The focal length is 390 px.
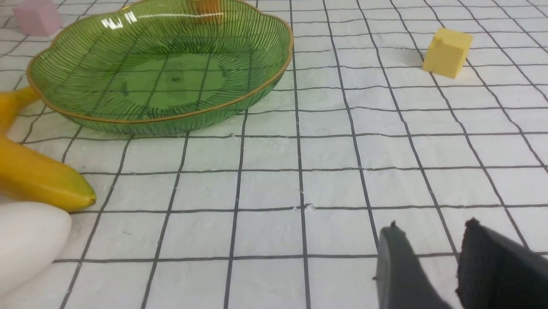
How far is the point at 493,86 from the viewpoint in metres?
0.39

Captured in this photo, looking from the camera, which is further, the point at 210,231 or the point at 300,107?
the point at 300,107

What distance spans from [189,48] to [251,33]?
0.250 ft

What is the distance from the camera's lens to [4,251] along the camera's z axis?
0.22 metres

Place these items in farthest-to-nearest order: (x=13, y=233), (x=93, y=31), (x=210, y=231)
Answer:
1. (x=93, y=31)
2. (x=210, y=231)
3. (x=13, y=233)

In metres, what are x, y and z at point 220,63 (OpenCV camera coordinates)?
(-0.070, -0.111, 0.440)

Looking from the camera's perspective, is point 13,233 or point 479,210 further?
point 479,210

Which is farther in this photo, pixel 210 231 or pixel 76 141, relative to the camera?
pixel 76 141

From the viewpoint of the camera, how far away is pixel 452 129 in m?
0.34

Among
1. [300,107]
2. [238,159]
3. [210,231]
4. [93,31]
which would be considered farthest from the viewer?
[93,31]

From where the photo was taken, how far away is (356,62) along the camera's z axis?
1.430 ft

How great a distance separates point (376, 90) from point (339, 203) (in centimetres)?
15.7

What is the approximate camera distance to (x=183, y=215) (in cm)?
28.2

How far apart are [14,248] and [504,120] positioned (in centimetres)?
38.5

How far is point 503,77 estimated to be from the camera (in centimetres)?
40.5

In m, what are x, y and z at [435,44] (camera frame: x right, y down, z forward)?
(0.156, -0.119, 0.397)

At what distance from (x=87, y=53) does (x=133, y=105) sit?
9.9 cm

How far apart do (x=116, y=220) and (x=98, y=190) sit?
0.124ft

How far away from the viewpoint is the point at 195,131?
350 mm

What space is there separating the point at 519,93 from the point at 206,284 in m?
0.35

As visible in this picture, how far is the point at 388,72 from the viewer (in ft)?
1.37

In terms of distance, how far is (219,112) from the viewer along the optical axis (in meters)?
0.32

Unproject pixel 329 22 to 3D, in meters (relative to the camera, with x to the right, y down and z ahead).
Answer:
(0.063, -0.183, 0.514)
